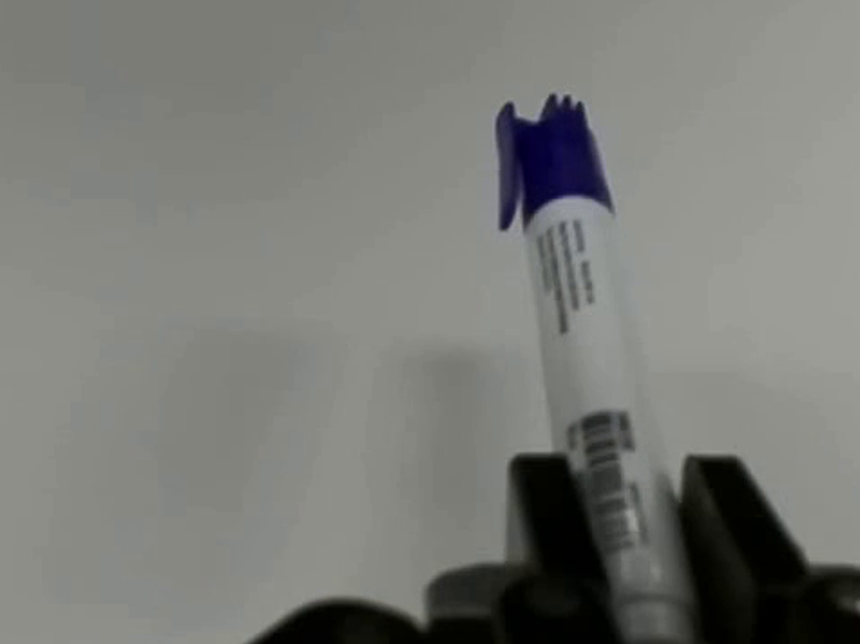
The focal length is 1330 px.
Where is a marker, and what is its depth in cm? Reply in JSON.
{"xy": [554, 181], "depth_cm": 21.0}
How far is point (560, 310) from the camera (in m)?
0.191
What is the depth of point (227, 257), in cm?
30.7
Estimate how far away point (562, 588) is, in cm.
12.8
